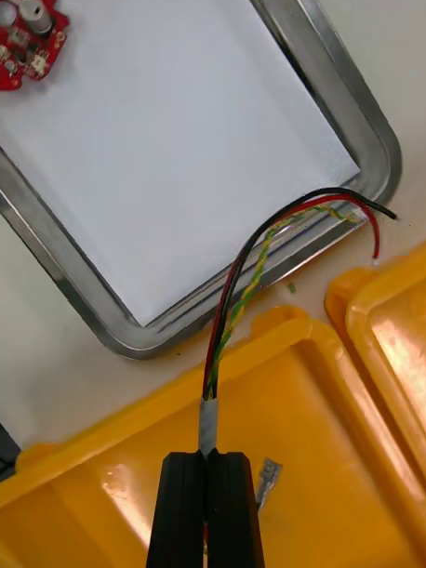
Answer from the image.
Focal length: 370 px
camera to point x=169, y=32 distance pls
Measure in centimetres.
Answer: 26.4 cm.
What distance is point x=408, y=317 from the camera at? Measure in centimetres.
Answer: 30.9 cm.
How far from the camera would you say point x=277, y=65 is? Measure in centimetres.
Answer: 26.9 cm.
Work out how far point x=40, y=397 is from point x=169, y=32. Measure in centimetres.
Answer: 31.4 cm.
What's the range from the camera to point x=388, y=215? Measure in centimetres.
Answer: 27.3 cm.
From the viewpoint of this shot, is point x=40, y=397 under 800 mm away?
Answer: Yes.
